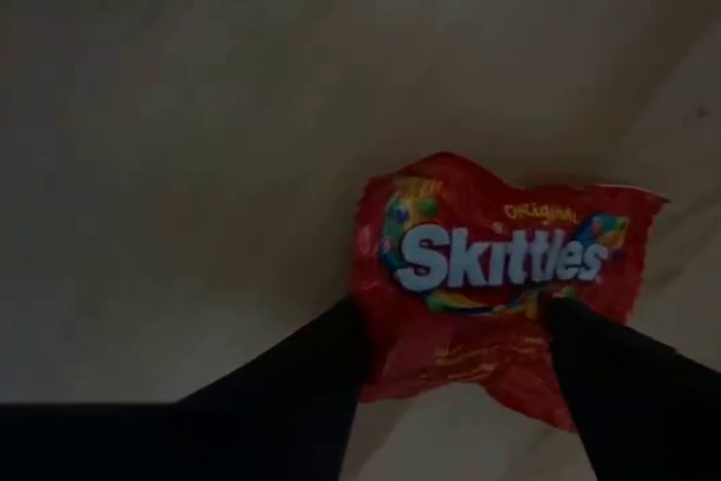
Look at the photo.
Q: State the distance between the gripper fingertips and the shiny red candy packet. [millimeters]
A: 27 millimeters
